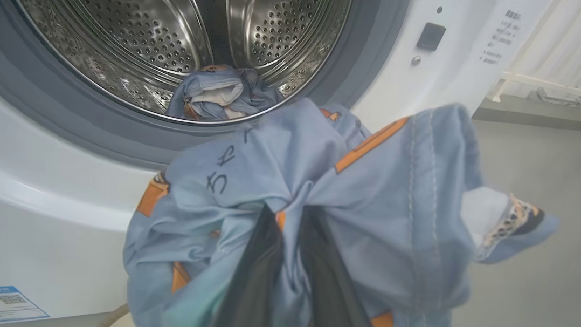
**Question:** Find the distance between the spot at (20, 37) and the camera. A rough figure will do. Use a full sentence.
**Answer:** Looking through the camera, the spot at (20, 37) is about 20 cm away.

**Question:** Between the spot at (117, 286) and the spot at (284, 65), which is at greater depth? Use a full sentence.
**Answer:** Between the spot at (117, 286) and the spot at (284, 65), the one lying at greater depth is the spot at (284, 65).

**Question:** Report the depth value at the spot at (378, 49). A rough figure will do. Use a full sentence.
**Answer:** The distance between the lens and the spot at (378, 49) is 22 cm.

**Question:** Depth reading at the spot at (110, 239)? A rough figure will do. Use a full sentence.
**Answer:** From the viewpoint of this photo, the spot at (110, 239) is 28 cm away.

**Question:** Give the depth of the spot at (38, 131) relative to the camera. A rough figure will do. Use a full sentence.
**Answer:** The estimated depth of the spot at (38, 131) from the camera is 20 cm.

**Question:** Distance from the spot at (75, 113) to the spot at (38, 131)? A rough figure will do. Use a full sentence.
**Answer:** The straight-line distance between the spot at (38, 131) and the spot at (75, 113) is 3 cm.

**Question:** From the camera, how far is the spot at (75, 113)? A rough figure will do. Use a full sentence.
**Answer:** The estimated depth of the spot at (75, 113) from the camera is 21 cm.

